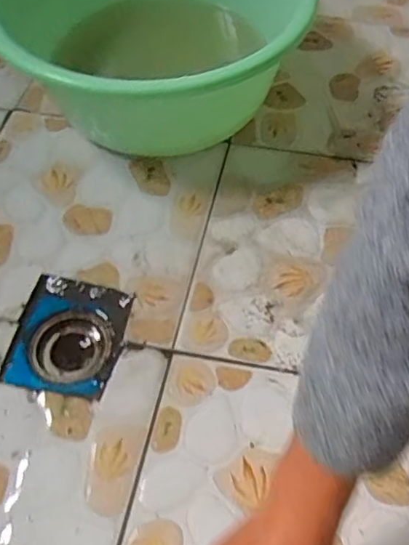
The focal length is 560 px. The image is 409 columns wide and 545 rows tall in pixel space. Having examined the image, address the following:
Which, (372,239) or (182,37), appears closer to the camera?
(372,239)

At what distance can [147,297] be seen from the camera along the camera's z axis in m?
0.624

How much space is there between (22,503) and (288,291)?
331mm

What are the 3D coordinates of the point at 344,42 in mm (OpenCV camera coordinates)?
(217, -357, 836)

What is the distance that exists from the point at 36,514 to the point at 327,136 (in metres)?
0.558

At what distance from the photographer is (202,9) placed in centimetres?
82.0

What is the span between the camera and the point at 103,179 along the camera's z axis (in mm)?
722

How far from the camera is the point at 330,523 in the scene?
1.178 ft

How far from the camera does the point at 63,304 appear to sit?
0.633 m

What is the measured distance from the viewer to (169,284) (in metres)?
0.631

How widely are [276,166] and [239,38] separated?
0.270 m

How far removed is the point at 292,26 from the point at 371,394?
1.479 ft

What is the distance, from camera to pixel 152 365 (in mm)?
582

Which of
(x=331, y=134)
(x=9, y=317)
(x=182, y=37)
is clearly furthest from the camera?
(x=182, y=37)

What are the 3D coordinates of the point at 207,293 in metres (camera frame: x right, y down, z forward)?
(0.004, 0.023, 0.621)

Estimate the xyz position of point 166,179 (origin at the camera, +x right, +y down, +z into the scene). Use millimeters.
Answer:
(-47, -121, 718)

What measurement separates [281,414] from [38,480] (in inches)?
9.13

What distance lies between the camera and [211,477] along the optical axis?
520 millimetres

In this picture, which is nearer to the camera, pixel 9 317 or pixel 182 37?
pixel 9 317

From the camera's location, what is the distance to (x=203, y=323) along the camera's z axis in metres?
0.603

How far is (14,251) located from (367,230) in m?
0.480

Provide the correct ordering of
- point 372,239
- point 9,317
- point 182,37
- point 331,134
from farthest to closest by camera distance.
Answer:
point 182,37 > point 331,134 > point 9,317 > point 372,239
